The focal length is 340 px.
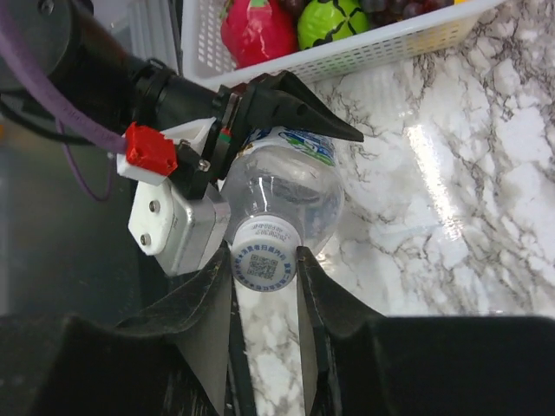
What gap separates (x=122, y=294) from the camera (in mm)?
524

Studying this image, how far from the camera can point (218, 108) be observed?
188 mm

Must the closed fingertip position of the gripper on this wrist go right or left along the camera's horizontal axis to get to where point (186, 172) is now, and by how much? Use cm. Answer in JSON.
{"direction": "left", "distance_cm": 3.3}

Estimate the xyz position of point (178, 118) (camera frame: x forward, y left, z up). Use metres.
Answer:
(0.208, 0.062, 0.056)

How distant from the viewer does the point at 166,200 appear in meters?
0.150

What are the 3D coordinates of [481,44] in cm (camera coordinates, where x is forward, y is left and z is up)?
(37.0, -22.2, 18.2)

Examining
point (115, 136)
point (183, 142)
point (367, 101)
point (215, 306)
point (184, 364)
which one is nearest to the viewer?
point (184, 364)

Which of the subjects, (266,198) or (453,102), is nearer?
(266,198)

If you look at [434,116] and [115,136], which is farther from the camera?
[434,116]

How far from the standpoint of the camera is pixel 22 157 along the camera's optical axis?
28.01 inches

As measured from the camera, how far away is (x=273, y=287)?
0.144m

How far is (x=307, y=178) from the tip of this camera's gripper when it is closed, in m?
0.046

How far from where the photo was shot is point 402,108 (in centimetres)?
39.5

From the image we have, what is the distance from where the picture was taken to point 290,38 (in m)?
0.398

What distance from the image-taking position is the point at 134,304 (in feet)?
1.673

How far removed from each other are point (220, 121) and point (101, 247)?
1.541 feet

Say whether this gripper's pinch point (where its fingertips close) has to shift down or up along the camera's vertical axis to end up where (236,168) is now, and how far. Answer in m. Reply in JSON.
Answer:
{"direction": "up", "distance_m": 0.040}

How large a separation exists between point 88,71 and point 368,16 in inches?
12.51

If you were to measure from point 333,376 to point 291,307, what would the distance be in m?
0.368

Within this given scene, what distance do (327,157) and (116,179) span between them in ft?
1.605

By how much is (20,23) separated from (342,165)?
0.332 meters

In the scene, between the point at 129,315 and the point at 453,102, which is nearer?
the point at 453,102

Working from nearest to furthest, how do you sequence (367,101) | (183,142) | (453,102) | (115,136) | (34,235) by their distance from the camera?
(115,136)
(183,142)
(453,102)
(367,101)
(34,235)

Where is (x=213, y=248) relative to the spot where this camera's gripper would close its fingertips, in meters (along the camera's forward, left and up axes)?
(0.014, 0.026, 0.001)

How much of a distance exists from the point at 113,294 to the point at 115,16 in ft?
1.727

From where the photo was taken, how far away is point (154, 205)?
15.5cm

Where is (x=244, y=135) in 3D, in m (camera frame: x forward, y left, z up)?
(0.186, 0.019, 0.041)
